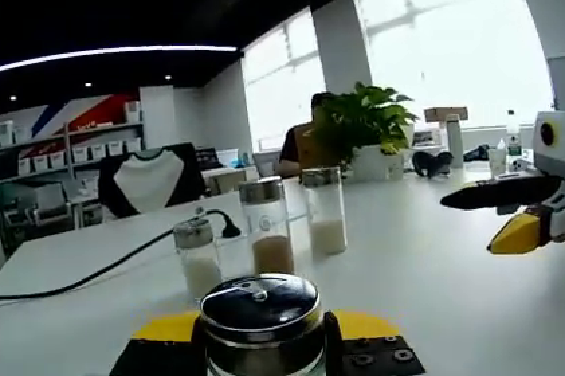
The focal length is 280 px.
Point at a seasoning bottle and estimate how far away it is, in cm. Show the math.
Location: (263, 198)
Endpoints: (249, 230), (287, 223)
Size in pixels = √((287 − 249)² + (230 − 223)²) = 39 px
Real size ≈ 4.4 cm
Distance = focal length × real size / size in pixels = 280 × 4.4 / 39 = 31.6 cm
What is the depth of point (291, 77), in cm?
379.3
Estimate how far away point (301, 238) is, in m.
0.519
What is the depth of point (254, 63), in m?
4.469
